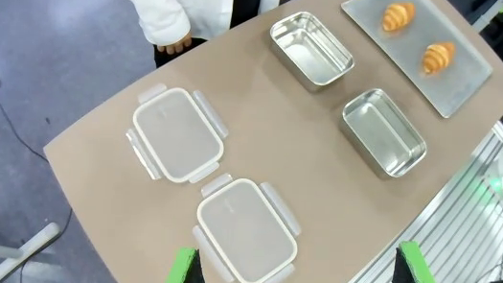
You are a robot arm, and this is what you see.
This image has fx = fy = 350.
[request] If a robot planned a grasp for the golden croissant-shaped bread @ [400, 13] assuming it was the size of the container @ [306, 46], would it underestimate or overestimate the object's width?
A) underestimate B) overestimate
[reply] B) overestimate
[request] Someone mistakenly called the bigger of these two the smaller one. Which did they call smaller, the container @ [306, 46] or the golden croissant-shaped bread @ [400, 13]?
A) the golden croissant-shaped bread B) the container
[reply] B) the container
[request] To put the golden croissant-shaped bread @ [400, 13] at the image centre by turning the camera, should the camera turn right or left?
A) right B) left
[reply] A) right
